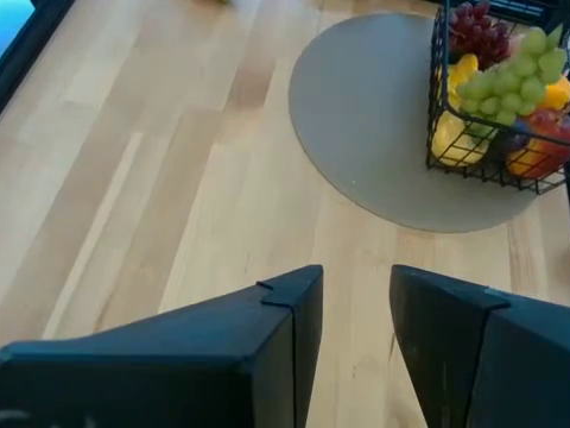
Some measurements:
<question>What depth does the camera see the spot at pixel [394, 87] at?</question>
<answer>550 mm</answer>
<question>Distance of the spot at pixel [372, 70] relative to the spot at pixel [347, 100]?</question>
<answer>76 mm</answer>
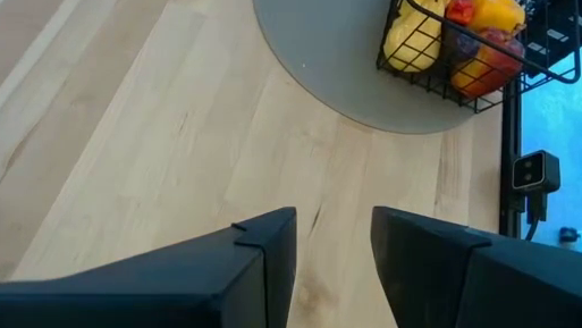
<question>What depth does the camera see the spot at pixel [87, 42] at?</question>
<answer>397 mm</answer>
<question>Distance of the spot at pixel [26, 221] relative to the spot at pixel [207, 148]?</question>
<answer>170 mm</answer>
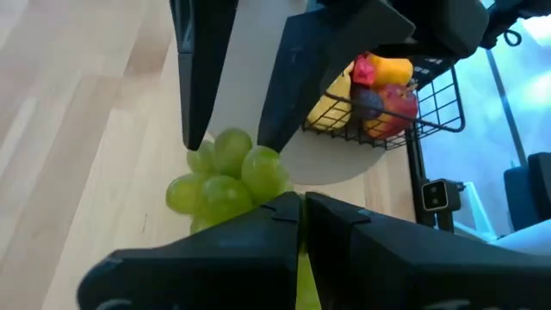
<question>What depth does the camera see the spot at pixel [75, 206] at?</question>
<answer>317 mm</answer>
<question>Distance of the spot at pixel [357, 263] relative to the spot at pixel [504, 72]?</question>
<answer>2875 mm</answer>
